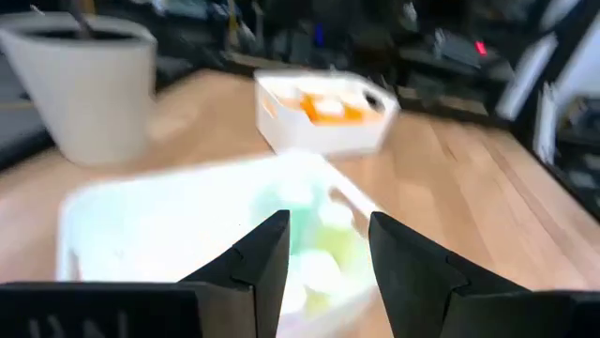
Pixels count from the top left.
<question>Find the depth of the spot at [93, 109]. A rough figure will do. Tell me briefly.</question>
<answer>The depth is 312 mm.</answer>
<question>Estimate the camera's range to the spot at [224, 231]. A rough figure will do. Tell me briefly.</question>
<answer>Around 289 mm.</answer>
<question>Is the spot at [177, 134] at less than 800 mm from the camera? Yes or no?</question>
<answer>Yes.</answer>
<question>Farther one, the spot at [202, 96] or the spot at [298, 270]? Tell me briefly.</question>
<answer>The spot at [202, 96] is more distant.</answer>
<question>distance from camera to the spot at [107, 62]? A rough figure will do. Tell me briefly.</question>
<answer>Estimated at 291 mm.</answer>
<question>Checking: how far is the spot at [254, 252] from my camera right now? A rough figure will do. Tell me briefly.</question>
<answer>Looks like 72 mm.</answer>
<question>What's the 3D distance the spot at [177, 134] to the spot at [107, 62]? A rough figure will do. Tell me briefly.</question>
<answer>Around 168 mm.</answer>
